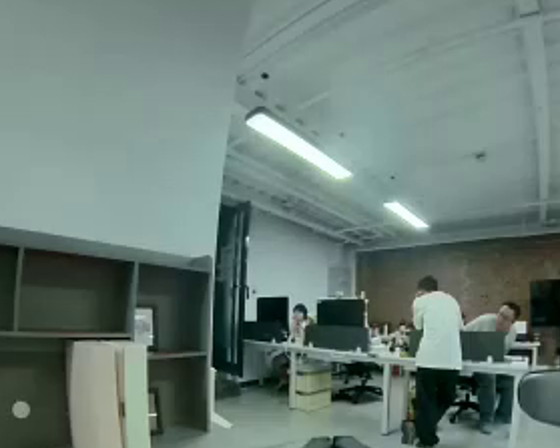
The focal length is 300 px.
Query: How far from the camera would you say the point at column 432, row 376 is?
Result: about 187 cm
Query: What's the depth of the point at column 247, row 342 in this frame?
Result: about 367 cm
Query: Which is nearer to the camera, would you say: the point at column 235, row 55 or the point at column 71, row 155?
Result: the point at column 71, row 155
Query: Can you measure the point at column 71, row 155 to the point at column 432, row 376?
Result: about 244 cm
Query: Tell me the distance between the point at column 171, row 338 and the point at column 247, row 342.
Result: about 289 cm
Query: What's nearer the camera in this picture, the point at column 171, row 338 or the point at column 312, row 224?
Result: the point at column 171, row 338
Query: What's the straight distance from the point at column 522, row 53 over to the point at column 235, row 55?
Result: about 183 cm
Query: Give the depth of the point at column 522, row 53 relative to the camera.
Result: about 160 cm
